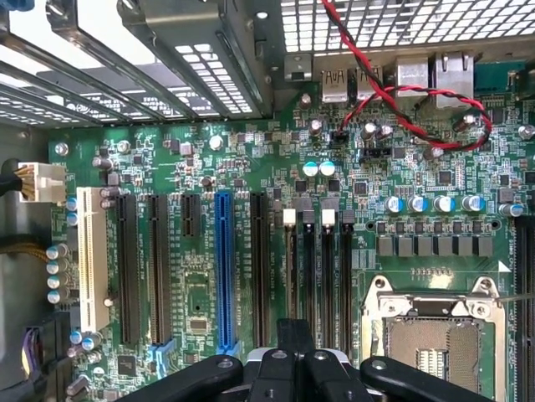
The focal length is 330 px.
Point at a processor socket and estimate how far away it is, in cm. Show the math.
Pixel: (430, 331)
Endpoints: (361, 338), (506, 339)
Size in the image = sqrt((506 - 361)^2 + (339 - 338)^2) = 145 px
Actual size: about 7.8 cm
Depth = focal length * actual size / size in the image = 330 * 7.8 / 145 = 17.8 cm
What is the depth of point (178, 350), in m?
0.203
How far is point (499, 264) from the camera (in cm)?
18.0
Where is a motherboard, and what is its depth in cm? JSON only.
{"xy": [199, 234], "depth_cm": 19.6}
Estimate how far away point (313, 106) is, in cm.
18.9
